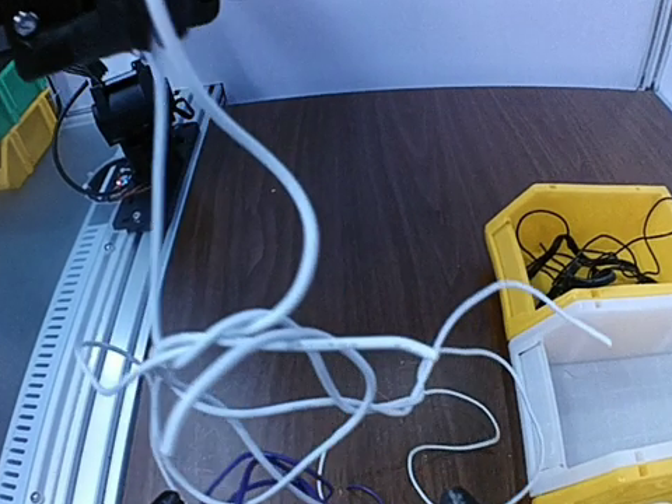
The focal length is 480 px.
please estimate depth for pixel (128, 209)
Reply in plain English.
The camera is 19.8 inches from pixel (128, 209).
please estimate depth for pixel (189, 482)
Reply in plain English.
The camera is 12.2 inches from pixel (189, 482).
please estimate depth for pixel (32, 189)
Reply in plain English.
The camera is 22.3 inches from pixel (32, 189).
